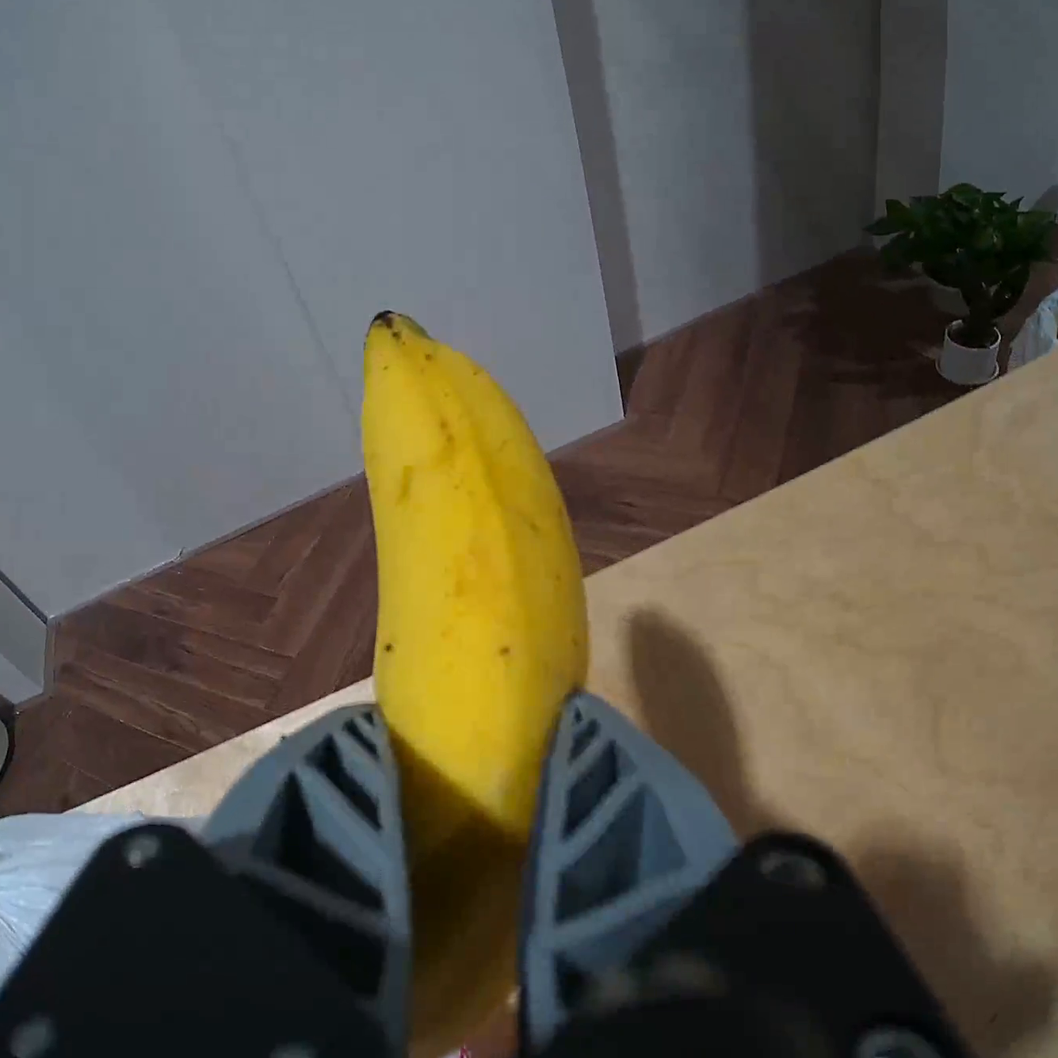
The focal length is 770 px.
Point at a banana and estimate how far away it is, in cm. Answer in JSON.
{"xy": [481, 651], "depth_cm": 11.0}
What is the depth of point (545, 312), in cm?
136.8
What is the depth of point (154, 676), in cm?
140.6
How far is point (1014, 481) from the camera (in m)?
0.335
